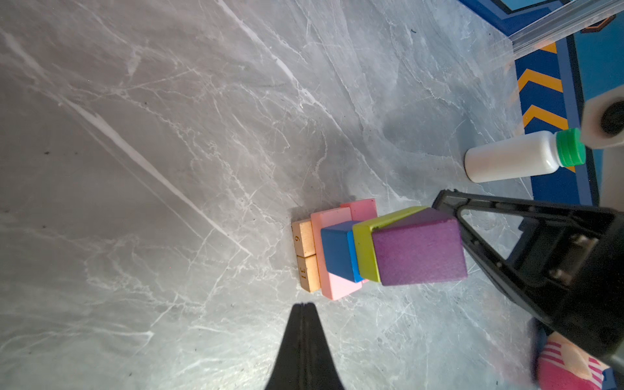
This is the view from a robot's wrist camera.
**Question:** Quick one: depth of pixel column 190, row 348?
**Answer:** Pixel column 190, row 348 appears at a camera distance of 0.138m.

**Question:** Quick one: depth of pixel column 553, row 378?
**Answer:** Pixel column 553, row 378 appears at a camera distance of 0.365m.

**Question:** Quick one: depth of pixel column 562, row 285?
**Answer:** Pixel column 562, row 285 appears at a camera distance of 0.121m.

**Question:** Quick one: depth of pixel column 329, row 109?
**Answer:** Pixel column 329, row 109 appears at a camera distance of 0.209m.

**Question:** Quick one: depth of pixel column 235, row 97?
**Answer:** Pixel column 235, row 97 appears at a camera distance of 0.166m.

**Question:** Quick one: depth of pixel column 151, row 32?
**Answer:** Pixel column 151, row 32 appears at a camera distance of 0.142m.

